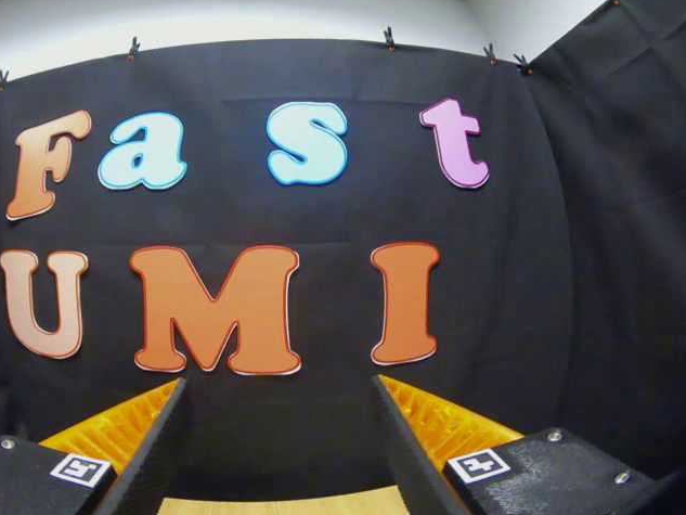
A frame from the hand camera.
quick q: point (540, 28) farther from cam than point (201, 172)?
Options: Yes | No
Yes
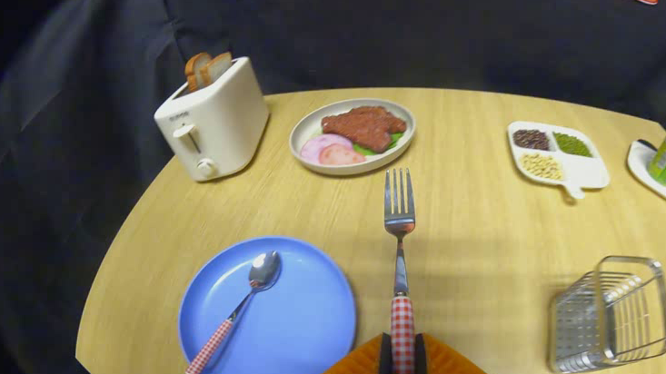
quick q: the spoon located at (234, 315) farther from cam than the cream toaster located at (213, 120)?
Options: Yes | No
No
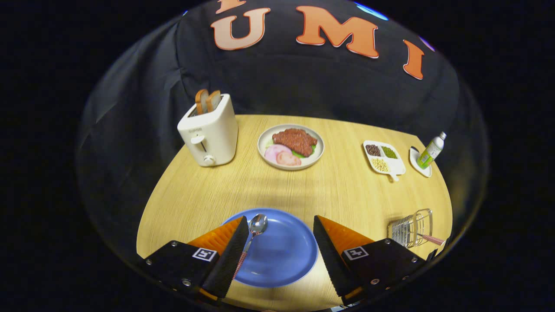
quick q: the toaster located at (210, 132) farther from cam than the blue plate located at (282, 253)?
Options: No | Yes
Yes
